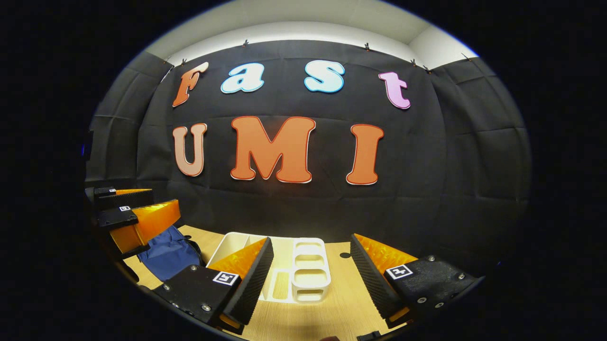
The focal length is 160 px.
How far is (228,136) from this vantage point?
62.9 centimetres

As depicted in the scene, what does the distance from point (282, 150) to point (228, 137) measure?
0.273m

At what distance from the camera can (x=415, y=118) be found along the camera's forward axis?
0.604 meters

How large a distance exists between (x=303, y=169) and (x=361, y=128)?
13.11 inches

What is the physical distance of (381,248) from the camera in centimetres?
10.3

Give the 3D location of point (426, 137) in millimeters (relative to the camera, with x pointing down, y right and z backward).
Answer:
(-229, 668, -616)

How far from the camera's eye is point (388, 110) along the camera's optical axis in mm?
605

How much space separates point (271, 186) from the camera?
667mm

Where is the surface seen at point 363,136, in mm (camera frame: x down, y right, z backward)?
(-190, 264, -626)

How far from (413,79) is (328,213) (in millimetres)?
1031

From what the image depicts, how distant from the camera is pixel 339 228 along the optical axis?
0.708m

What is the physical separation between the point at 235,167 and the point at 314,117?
432 mm

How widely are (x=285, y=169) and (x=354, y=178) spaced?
1.003ft

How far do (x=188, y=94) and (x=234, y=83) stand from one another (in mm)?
312

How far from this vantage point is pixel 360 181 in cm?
66.1

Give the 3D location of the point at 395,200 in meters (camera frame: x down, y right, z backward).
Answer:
(0.152, 0.466, -0.677)

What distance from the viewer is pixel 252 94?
60.2cm

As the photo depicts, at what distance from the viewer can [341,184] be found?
2.184 ft
